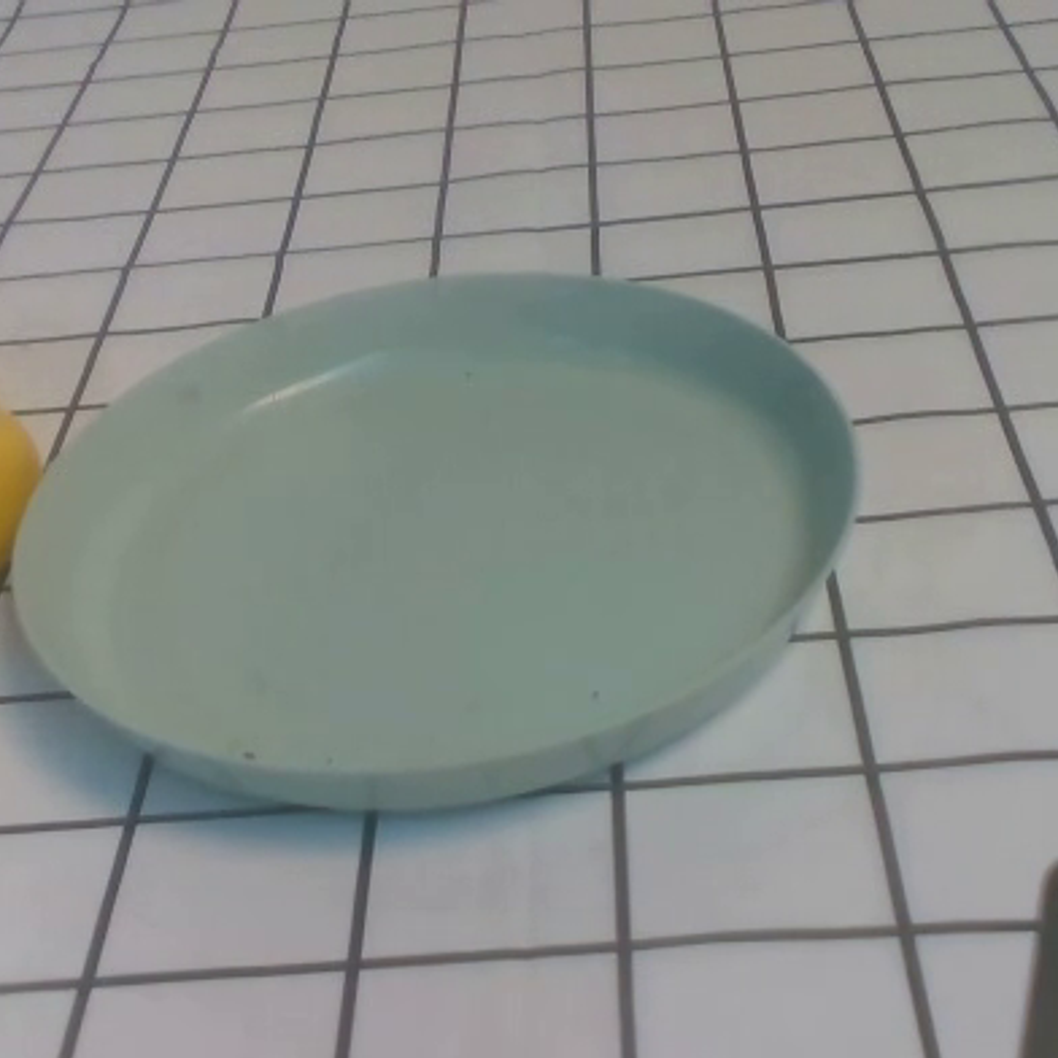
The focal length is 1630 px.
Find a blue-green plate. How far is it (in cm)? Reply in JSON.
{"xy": [438, 527], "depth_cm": 38.9}
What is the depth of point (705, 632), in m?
0.348
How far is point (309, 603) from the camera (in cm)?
37.3
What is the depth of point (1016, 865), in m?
0.296
